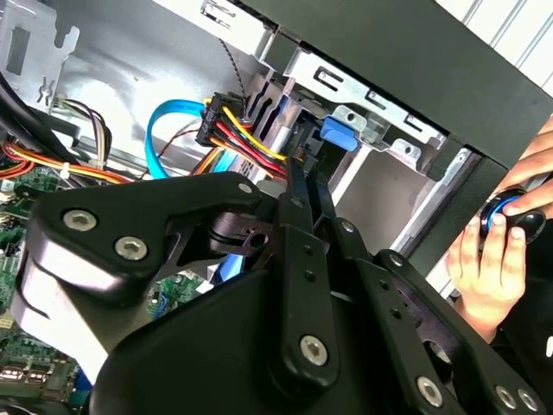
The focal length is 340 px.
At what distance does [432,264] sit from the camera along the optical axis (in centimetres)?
18.2

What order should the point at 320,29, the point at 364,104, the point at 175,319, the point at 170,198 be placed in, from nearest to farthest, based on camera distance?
the point at 175,319 < the point at 170,198 < the point at 320,29 < the point at 364,104

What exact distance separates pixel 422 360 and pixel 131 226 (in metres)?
0.069

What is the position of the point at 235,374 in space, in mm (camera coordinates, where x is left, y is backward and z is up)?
(7, -61, -31)

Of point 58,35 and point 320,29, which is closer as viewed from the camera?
point 320,29

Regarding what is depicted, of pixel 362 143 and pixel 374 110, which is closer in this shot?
pixel 374 110

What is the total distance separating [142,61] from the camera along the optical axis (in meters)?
0.265

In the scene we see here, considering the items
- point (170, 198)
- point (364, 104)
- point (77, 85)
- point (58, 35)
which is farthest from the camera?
point (77, 85)

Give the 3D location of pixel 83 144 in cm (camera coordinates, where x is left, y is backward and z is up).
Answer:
(15.9, -28.1, 5.0)

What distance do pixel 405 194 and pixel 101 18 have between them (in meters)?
0.246

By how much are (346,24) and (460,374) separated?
4.55 inches

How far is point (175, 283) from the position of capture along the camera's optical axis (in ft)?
1.131

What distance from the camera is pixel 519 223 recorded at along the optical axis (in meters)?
0.360

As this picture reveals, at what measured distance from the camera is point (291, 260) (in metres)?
0.086

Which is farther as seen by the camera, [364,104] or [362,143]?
[362,143]

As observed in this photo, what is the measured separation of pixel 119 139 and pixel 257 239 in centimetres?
22.3

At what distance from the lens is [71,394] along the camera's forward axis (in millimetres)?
352

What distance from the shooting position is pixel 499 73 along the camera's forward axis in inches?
5.55

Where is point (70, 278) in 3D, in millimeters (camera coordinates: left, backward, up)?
(41, -67, -14)

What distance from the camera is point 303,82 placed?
13.2 centimetres

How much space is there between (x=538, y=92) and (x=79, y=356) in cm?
19.1

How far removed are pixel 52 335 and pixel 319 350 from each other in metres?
0.058

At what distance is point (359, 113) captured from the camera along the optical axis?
0.153 metres
